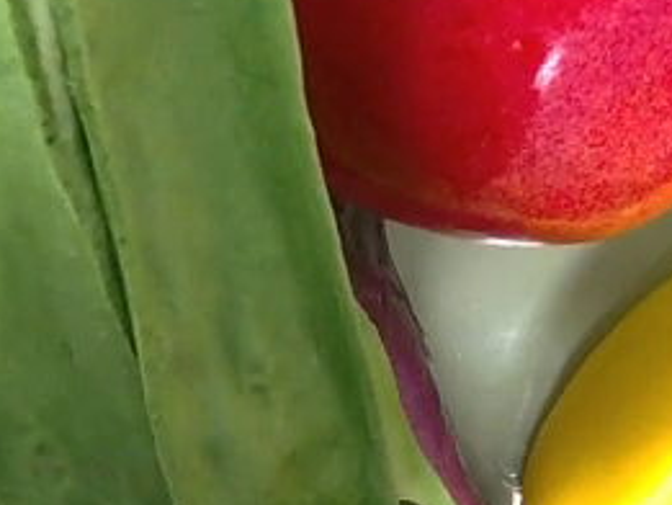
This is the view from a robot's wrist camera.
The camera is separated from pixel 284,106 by 95 mm.
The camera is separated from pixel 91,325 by 93 mm.
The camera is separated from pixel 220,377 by 98 mm.
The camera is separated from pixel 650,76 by 112 mm.
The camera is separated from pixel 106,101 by 87 mm.
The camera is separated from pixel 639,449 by 158 mm.
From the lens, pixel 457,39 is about 109 mm away.
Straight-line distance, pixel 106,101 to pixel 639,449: 106 mm.
